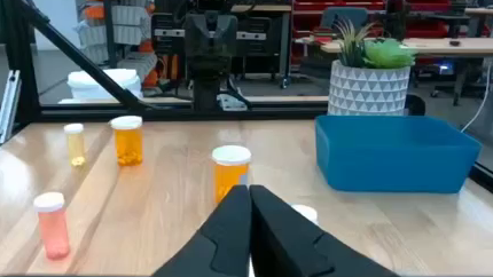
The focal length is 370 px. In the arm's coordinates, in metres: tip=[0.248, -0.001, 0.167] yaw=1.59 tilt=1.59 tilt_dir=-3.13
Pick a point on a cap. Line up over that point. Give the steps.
Cap: at (227, 155)
Going straight down, the gripper lands: below the picture
Error right in the picture ≈ 0.010 m
Error up in the picture ≈ 0.300 m
Picture right, in the arm's axes = (cos(yaw), sin(yaw)) = (cos(1.59), sin(1.59)) = (-0.019, 1.000)
Picture up, in the arm's axes = (-sin(yaw), cos(yaw)) = (-1.000, -0.019)
Move = error right * picture right + error up * picture up = 0.010 * (-0.019, 1.000) + 0.300 * (-1.000, -0.019) = (-0.300, 0.004) m
Target = tip + move = (0.248, -0.001) + (-0.300, 0.004) = (-0.052, 0.003) m
Distance to move = sqrt((-0.300)^2 + 0.004^2) = 0.300 m
Lined up already (within 0.02 m)? 0.300 >= 0.02, so no
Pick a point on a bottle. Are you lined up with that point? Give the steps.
Bottle: at (49, 202)
Going straight down, the gripper lands: below the picture
Error right in the picture ≈ -0.159 m
Error up in the picture ≈ 0.206 m
Picture right, in the arm's axes = (cos(yaw), sin(yaw)) = (cos(1.59), sin(1.59)) = (-0.019, 1.000)
Picture up, in the arm's axes = (-sin(yaw), cos(yaw)) = (-1.000, -0.019)
Move = error right * picture right + error up * picture up = -0.159 * (-0.019, 1.000) + 0.206 * (-1.000, -0.019) = (-0.203, -0.163) m
Target = tip + move = (0.248, -0.001) + (-0.203, -0.163) = (0.045, -0.164) m
Distance to move = sqrt((-0.203)^2 + (-0.163)^2) = 0.260 m
Lined up (within 0.02 m)? 0.260 >= 0.02, so no
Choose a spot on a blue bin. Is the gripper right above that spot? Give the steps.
Blue bin: at (390, 155)
Going straight down, the gripper lands: below the picture
Error right in the picture ≈ 0.209 m
Error up in the picture ≈ 0.320 m
Picture right, in the arm's axes = (cos(yaw), sin(yaw)) = (cos(1.59), sin(1.59)) = (-0.019, 1.000)
Picture up, in the arm's axes = (-sin(yaw), cos(yaw)) = (-1.000, -0.019)
Move = error right * picture right + error up * picture up = 0.209 * (-0.019, 1.000) + 0.320 * (-1.000, -0.019) = (-0.324, 0.203) m
Target = tip + move = (0.248, -0.001) + (-0.324, 0.203) = (-0.076, 0.202) m
Distance to move = sqrt((-0.324)^2 + 0.203^2) = 0.382 m
Lined up (within 0.02 m)? 0.382 >= 0.02, so no
